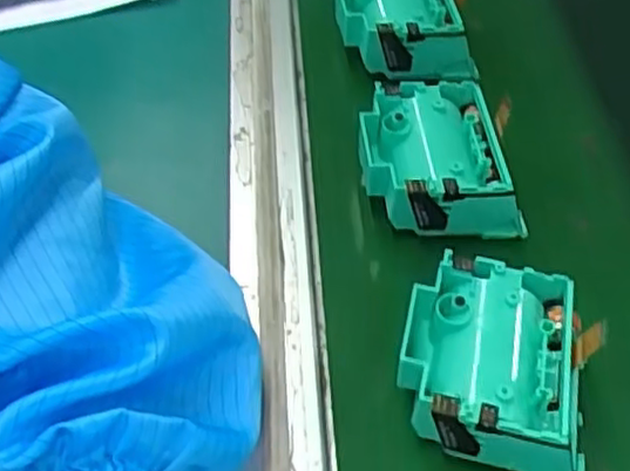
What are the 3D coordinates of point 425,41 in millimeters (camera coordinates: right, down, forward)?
(63, -111, 442)

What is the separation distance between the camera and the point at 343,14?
46.0cm

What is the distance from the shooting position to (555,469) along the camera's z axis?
0.296 meters

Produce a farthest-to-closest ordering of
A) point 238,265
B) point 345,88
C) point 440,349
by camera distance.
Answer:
point 345,88
point 238,265
point 440,349

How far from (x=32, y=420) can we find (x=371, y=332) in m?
0.198

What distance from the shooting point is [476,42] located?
540 millimetres

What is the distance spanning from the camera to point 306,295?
35.8cm

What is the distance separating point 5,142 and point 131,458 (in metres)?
0.131

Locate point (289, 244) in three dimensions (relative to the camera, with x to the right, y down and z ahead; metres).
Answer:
(-0.013, 0.004, 0.381)

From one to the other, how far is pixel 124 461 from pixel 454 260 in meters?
0.156

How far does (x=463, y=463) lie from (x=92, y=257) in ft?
0.548

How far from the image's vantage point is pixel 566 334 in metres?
0.322

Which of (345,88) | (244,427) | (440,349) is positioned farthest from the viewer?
(345,88)

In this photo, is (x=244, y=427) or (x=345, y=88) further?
(x=345, y=88)

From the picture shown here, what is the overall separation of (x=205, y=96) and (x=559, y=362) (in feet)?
0.819

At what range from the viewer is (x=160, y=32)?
49.3cm

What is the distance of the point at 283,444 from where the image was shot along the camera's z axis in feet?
1.014

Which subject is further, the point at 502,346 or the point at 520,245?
the point at 520,245

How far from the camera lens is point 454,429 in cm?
29.1

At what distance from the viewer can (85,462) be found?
0.245 m

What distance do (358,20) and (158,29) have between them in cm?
13.3

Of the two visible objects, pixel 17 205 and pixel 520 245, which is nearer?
pixel 17 205

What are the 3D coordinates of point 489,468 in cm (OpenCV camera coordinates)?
(6.8, 9.1, 30.7)
